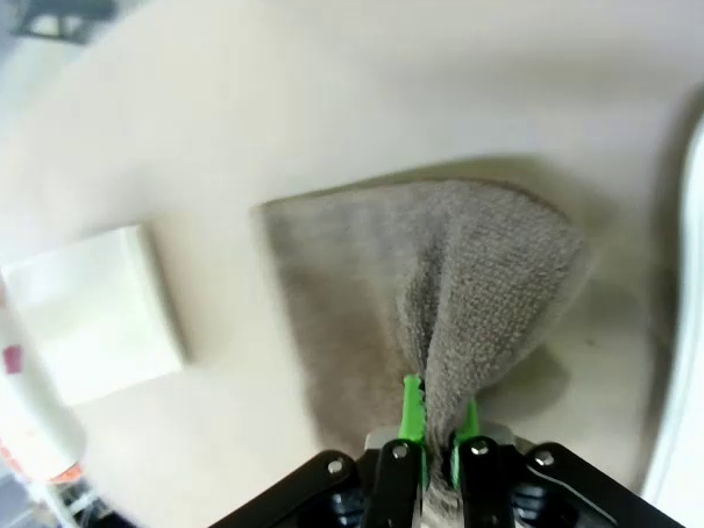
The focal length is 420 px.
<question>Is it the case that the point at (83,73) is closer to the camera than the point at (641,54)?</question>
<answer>no</answer>
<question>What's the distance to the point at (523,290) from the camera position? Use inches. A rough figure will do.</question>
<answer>5 inches</answer>
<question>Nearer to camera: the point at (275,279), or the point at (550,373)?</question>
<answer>the point at (550,373)</answer>
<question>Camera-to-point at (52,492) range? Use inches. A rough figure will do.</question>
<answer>56 inches</answer>
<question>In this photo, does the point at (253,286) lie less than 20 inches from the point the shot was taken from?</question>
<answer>yes</answer>
